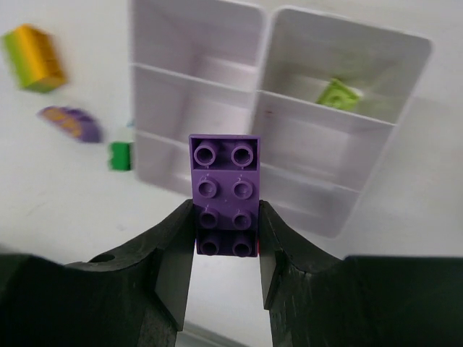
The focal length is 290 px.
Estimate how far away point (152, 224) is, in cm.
33.9
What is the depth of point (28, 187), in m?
0.366
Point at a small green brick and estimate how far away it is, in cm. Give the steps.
Pixel: (121, 150)
Edges: (120, 142), (120, 170)
Span in the image = 170 − 142 = 28 px
Real span ≈ 3.1 cm
Distance from the camera = focal length × real span ÷ span in the image = 290 × 3.1 ÷ 28 = 32.1 cm
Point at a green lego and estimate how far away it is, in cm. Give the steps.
Pixel: (338, 97)
Edges: (325, 89), (351, 108)
Span in the image = √((351 − 325)² + (108 − 89)²) = 32 px
Real span ≈ 3.2 cm
Distance from the camera = focal length × real span ÷ span in the image = 290 × 3.2 ÷ 32 = 29.0 cm
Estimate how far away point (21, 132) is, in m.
0.361
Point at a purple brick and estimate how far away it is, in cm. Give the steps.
Pixel: (226, 165)
Edges: (192, 195), (258, 195)
Span in the image = 258 − 192 = 66 px
Real span ≈ 3.0 cm
Distance from the camera = focal length × real span ÷ span in the image = 290 × 3.0 ÷ 66 = 13.2 cm
